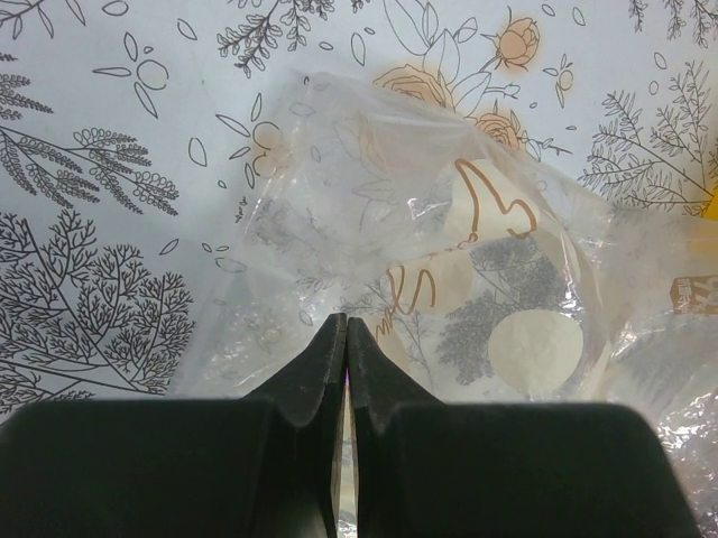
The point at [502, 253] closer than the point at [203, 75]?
no
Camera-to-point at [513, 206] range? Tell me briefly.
I'd say 14.9 cm.
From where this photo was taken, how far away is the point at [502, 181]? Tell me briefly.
Maybe 15.0 cm.
